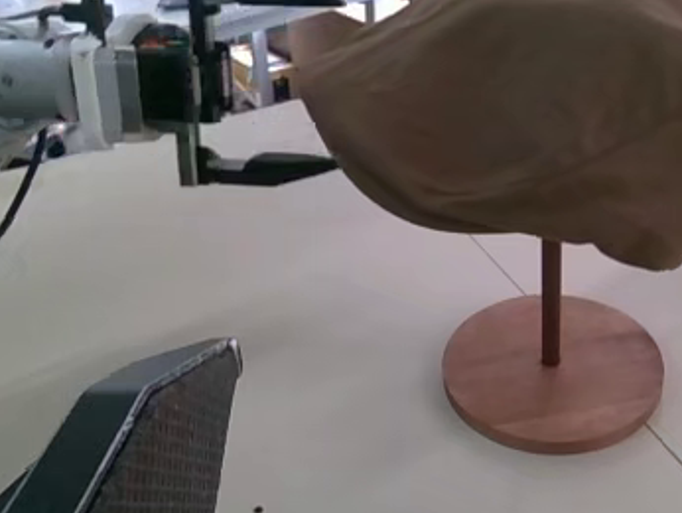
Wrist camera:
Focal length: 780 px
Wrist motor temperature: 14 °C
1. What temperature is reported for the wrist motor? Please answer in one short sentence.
The wrist motor temperature is reported as 14 °C.
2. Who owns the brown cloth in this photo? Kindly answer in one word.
Unknown
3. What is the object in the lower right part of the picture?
It is a round wooden base with an upright rod.
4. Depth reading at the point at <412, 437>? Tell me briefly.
45.5 cm or so.
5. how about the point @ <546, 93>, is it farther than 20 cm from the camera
Yes
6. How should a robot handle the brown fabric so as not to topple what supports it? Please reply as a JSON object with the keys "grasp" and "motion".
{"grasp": "Pinch a loose edge of the fabric gently.", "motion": "Lift slowly upward without pulling sideways."}
